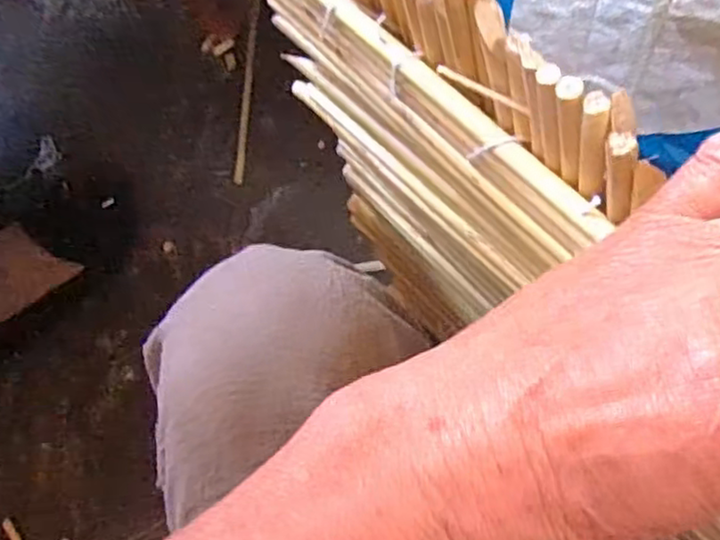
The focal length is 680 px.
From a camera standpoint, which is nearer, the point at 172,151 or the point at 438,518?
the point at 438,518

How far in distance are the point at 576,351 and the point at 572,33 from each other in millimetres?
372

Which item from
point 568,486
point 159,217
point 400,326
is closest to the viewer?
point 568,486

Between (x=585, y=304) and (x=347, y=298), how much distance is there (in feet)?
0.382

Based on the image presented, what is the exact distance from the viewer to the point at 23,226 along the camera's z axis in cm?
66.7

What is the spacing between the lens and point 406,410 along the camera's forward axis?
0.524 ft

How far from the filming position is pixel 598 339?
0.147m

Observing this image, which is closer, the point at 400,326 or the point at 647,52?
the point at 400,326

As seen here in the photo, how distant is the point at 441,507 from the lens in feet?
0.484

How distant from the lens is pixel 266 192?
728mm

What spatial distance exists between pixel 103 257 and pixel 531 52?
0.614 metres

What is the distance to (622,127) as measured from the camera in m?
0.191

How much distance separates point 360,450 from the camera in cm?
15.7

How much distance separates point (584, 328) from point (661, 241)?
30mm

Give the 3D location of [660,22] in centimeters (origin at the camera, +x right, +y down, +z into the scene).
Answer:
(19.3, -15.8, 42.8)

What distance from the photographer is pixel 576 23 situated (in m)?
0.456

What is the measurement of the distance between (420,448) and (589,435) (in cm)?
3.8

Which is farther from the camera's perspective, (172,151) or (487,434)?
(172,151)

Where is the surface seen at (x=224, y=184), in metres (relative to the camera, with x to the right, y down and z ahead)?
(-0.133, -0.084, 0.720)

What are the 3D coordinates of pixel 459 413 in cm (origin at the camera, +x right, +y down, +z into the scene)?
(2.3, 3.3, 15.3)

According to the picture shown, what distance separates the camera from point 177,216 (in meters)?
0.711

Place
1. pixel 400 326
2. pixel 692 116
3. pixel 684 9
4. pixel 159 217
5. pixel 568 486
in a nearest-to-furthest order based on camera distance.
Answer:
pixel 568 486
pixel 400 326
pixel 684 9
pixel 692 116
pixel 159 217

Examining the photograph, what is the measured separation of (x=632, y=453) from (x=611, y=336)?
0.085ft
